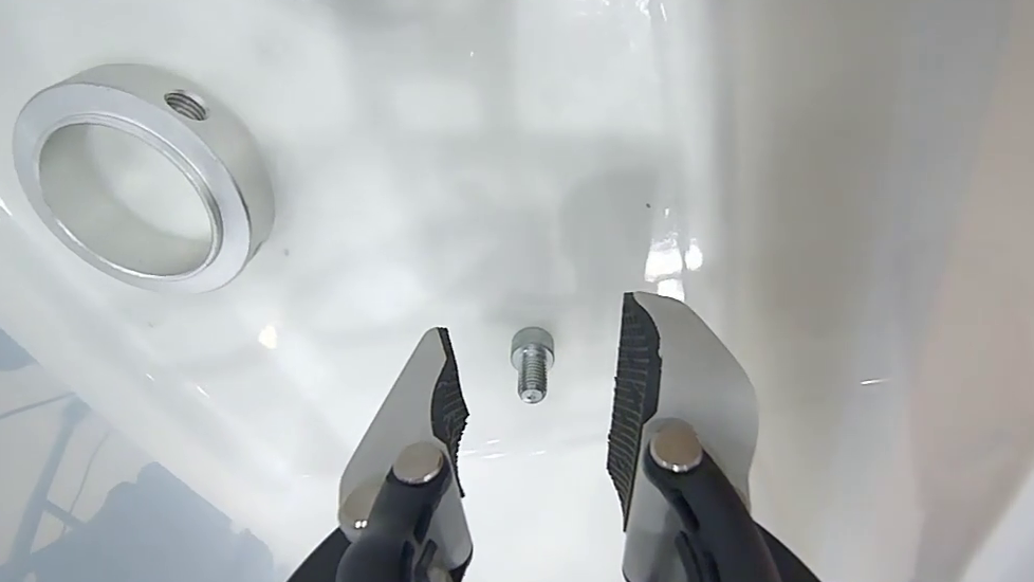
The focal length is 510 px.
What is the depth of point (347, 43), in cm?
10.1
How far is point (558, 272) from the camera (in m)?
0.14
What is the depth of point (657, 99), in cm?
10.7
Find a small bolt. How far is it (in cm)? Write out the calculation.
Pixel: (531, 368)
Edge pixels: (531, 327), (531, 403)
Size in pixels = 403 - 327 = 76 px
Actual size ≈ 2.2 cm
Depth = focal length * actual size / size in pixels = 510 * 2.2 / 76 = 14.8 cm
